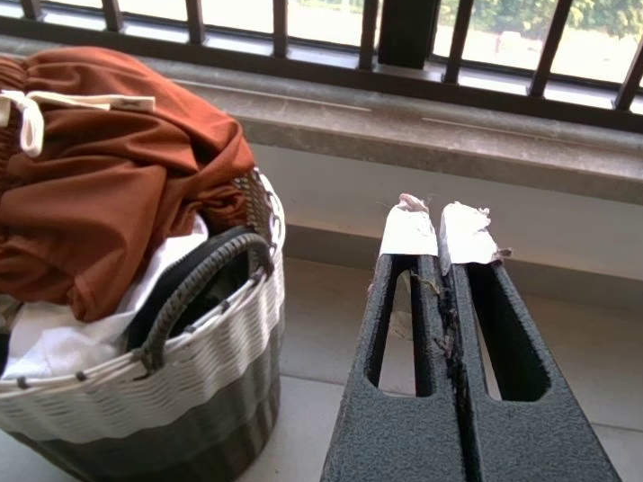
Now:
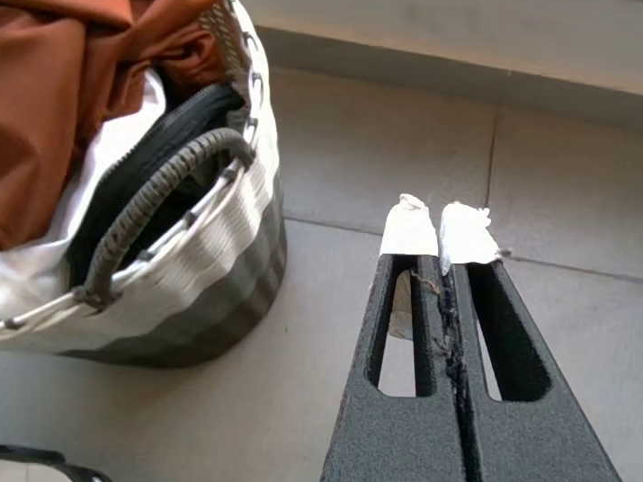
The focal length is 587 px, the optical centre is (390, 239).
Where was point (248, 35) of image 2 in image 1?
[270, 193]
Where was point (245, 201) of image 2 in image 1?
[261, 309]
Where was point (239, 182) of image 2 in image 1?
[260, 288]
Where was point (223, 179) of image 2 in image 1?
[251, 280]
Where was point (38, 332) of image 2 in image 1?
[95, 389]
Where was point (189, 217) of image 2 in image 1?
[224, 304]
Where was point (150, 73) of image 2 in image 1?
[198, 215]
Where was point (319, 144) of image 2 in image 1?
[312, 314]
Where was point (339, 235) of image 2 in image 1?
[326, 388]
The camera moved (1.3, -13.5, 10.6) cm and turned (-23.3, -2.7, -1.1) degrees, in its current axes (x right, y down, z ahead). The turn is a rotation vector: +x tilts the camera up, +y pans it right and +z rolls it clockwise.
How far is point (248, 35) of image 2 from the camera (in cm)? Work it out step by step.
Same point in image 1: (270, 193)
Lens distortion: small
With the camera's turn undone = (270, 193) rotated by (23.3, 2.7, 1.1) degrees = (289, -71)
Parallax in y = -71 - 35 = -106 px
Pixels from centre = -71 - 239 = -310 px
Depth = (focal length · move down - pixels from centre · move ahead) / parallax = (587 · (-13.5) - (-310) · 10.6) / (-106) = (-7924.5 - (-3286)) / (-106) = -4638.5 / (-106) = 43.8 cm
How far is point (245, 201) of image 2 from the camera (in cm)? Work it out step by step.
Same point in image 1: (261, 309)
Lens distortion: small
With the camera's turn undone = (261, 309) rotated by (23.3, 2.7, 1.1) degrees = (287, 63)
Parallax in y = 63 - 201 = -138 px
Pixels from centre = 63 - 239 = -176 px
Depth = (focal length · move down - pixels from centre · move ahead) / parallax = (587 · (-13.5) - (-176) · 10.6) / (-138) = (-7924.5 - (-1865.6)) / (-138) = -6058.9 / (-138) = 43.9 cm
